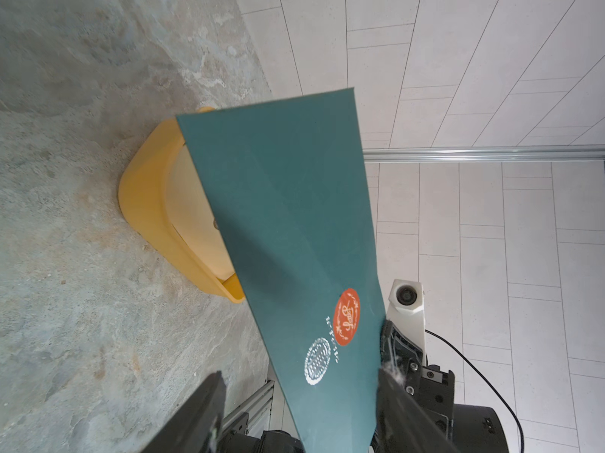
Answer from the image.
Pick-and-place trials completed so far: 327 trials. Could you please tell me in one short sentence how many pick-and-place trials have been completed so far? So far, 327 trials have been completed.
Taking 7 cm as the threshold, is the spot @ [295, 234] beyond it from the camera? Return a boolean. True
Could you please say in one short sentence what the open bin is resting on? The open bin is resting on the mottled grey surface.
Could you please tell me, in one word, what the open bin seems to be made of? Plastic
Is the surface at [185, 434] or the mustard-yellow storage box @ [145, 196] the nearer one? surface at [185, 434]
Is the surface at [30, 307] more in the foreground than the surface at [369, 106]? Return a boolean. True
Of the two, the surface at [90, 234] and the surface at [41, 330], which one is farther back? surface at [90, 234]
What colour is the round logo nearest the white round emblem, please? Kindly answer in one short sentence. The round logo is orange-red.
